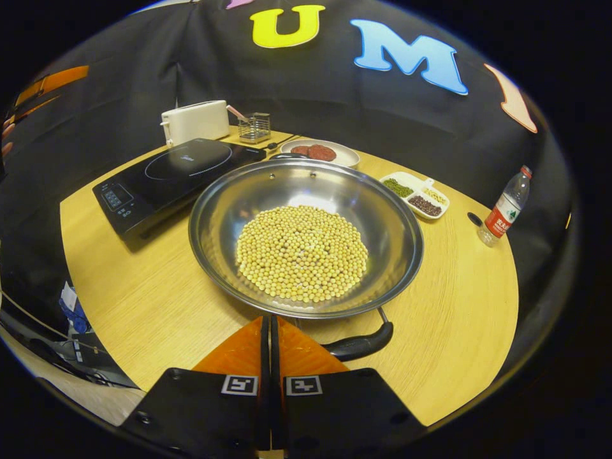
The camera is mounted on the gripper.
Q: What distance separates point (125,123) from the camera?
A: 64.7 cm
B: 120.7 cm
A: A
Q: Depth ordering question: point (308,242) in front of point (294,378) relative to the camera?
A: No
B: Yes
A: A
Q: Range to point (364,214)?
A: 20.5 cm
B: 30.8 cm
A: B
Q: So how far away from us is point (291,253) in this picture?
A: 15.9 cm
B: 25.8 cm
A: B
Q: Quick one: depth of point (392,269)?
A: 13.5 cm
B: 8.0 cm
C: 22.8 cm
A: C
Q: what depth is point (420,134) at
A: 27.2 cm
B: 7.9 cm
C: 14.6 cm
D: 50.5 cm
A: D
